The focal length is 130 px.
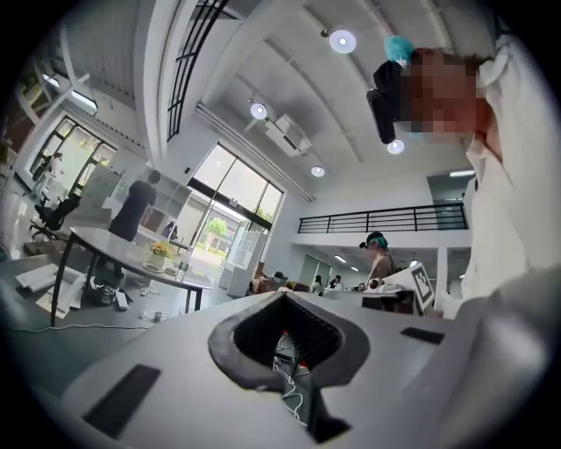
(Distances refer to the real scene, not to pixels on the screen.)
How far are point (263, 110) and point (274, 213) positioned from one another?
386.8cm

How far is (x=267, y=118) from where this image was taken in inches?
142.29

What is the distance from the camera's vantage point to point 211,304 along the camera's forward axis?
208.5 cm

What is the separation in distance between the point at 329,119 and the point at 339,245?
4.234m

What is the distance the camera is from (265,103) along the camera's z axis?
11.268ft

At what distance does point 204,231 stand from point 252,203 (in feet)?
6.768

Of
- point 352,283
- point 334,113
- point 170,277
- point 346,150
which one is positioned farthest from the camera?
point 352,283

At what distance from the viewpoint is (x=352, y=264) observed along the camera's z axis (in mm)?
5865

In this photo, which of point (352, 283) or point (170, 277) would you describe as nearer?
point (170, 277)

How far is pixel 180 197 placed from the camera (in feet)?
7.319

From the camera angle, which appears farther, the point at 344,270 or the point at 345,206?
the point at 344,270

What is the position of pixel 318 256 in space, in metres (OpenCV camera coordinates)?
(1.861, 1.620, 6.542)

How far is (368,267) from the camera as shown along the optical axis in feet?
18.073

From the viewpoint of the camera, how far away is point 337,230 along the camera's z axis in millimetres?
4703

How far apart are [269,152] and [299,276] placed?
18.630ft

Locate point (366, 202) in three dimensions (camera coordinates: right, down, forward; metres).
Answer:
(3.062, -0.830, 4.283)

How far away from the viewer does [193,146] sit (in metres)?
3.395
